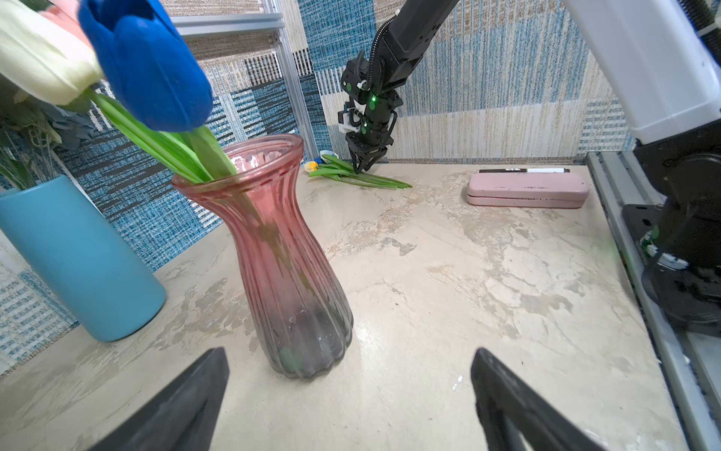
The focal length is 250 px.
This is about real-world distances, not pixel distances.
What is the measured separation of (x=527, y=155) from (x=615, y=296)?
399mm

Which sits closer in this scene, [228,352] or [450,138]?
[228,352]

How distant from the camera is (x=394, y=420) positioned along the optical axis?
221mm

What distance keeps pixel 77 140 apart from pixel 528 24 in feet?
2.602

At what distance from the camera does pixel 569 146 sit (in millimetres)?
532

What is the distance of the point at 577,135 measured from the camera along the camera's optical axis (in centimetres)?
51.7

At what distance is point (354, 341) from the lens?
0.953 feet

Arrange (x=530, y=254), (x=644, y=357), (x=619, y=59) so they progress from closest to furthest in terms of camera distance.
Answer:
1. (x=644, y=357)
2. (x=619, y=59)
3. (x=530, y=254)

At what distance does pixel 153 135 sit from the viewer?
157 millimetres

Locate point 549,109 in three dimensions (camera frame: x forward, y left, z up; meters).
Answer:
(0.518, -0.419, 0.208)

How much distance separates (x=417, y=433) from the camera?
0.211 metres

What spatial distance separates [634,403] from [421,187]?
0.413 m

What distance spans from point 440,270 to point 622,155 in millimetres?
461

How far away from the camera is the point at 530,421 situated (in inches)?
2.68

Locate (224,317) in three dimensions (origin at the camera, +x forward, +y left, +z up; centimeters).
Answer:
(36.6, 17.7, -13.4)

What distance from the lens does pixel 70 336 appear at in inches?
15.82

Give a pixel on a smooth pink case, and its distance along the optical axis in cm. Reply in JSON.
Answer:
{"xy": [527, 189], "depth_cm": 41.5}
